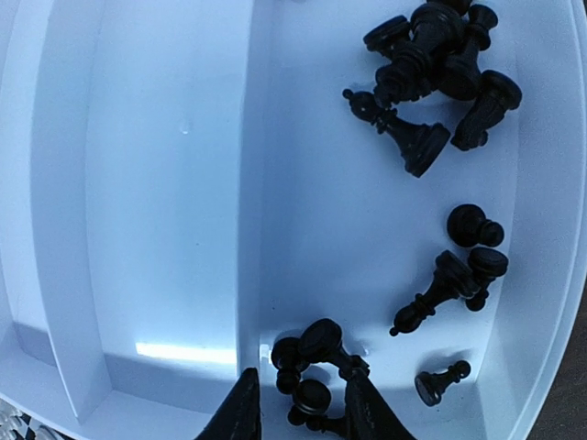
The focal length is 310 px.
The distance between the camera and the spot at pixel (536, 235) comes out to 8.8 cm.
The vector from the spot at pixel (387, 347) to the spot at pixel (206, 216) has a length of 8.6 cm.
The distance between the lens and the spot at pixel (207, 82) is 10.4 cm.
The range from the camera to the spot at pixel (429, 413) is 11.7 cm.
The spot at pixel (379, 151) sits 10.3 cm from the camera.
